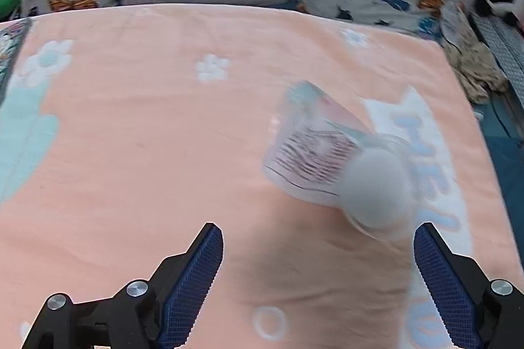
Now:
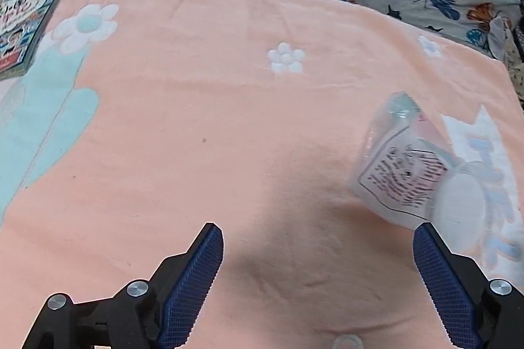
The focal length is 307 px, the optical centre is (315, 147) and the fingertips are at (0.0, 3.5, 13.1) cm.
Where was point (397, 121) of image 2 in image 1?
[294, 107]
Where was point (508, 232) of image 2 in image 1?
[443, 204]
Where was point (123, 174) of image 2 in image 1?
[80, 181]
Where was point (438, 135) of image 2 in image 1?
[351, 117]
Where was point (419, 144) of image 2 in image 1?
[325, 126]
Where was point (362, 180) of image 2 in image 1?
[268, 163]
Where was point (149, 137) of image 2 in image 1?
[99, 148]
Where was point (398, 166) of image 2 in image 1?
[304, 147]
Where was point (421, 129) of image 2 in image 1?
[328, 112]
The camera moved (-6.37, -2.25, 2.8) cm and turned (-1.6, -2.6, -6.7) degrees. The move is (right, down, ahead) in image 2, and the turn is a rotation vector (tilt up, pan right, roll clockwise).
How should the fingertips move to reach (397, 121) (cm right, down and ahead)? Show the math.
In image 1: (294, 107)
Lens distortion: small
Without the rotation = (294, 107) rotated by (1.6, 2.6, 6.7) degrees = (313, 97)
Parallax in x = 313 - 397 = -84 px
Pixels from centre = 313 - 315 = -2 px
Depth = (focal length * move right - pixels from centre * move ahead) / parallax = (307 * (-6.37) - (-2) * 2.8) / (-84) = (-1955.59 - (-5.6)) / (-84) = -1949.99 / (-84) = 23.2 cm
Right of the camera ~ 6.4 cm
Down from the camera ~ -2.0 cm
Offset = (right, down, depth) - fingertips = (6.4, -2.0, 23.2) - (0.0, 3.5, 13.1) = (6.4, -5.5, 10.1) cm
Between the fingers? no
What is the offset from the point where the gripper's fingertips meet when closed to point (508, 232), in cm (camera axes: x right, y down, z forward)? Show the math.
In image 1: (443, 204)
Lens distortion: too large to triangulate
Depth ~ 27.1 cm
Right of the camera ~ 20.5 cm
Down from the camera ~ 9.1 cm
Offset = (right, down, depth) - fingertips = (20.5, 9.1, 27.1) - (0.0, 3.5, 13.1) = (20.5, 5.6, 14.0) cm
Between the fingers? no
